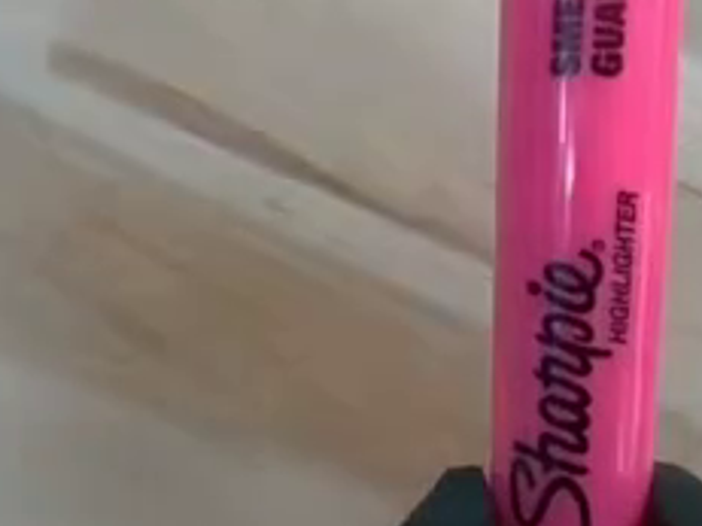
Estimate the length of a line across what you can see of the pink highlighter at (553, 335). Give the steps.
Real size ≈ 1.5 cm
Edge pixels: (495, 333), (659, 340)
Size in pixels = √((659 - 495)² + (340 - 333)²) = 164 px
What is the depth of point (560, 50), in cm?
8.4
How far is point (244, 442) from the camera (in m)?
0.161
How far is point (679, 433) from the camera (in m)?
0.177
